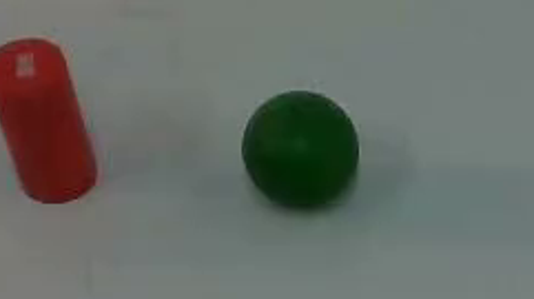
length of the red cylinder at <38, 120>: 7 centimetres.
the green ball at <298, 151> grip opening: 4 centimetres.
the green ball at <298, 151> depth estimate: 49 centimetres.
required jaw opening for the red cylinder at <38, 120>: 3 centimetres.
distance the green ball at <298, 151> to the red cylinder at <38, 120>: 9 centimetres.
